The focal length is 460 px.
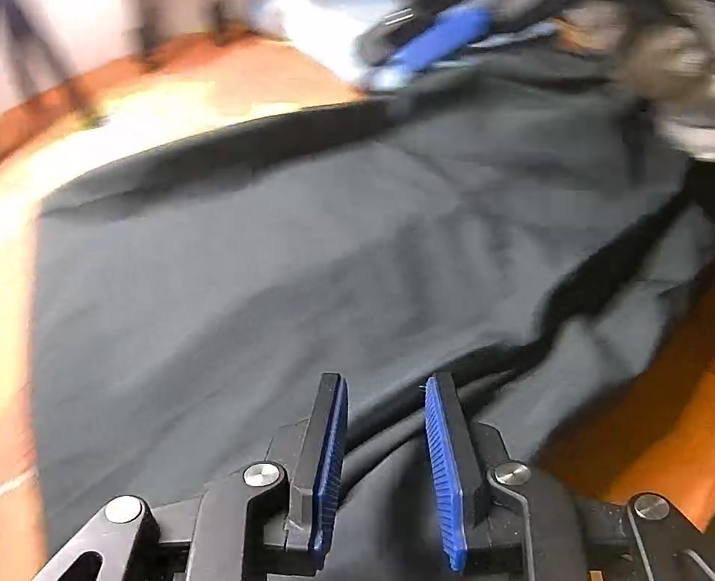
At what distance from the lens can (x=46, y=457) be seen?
0.478ft

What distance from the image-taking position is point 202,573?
0.053 metres

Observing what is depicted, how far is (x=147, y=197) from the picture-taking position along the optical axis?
23.1cm

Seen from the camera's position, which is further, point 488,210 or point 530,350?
point 488,210

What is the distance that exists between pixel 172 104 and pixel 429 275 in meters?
0.256

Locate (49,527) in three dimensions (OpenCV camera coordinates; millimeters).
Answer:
(-118, 91, 127)

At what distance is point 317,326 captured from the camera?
0.177 meters

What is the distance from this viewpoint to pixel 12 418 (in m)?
0.156

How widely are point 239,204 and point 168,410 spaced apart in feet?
0.369

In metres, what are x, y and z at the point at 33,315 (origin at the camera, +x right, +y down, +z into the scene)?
(-0.167, 0.015, 0.191)

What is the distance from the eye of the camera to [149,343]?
177mm

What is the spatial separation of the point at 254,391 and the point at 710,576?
0.491 feet

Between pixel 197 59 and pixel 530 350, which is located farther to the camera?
pixel 197 59

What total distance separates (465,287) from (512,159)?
89mm

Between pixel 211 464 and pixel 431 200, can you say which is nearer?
pixel 211 464

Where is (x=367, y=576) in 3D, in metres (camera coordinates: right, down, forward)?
(0.002, 0.078, 0.107)

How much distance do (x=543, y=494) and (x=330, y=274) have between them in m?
0.137

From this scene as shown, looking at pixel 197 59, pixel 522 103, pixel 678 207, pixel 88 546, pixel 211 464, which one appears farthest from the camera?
pixel 197 59

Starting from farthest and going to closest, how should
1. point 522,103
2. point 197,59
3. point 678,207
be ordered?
point 197,59 → point 522,103 → point 678,207

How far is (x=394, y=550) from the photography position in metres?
0.112

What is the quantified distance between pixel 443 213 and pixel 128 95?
301 millimetres

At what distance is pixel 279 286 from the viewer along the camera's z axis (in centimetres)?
18.8

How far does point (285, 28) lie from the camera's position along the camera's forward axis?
36.2 cm
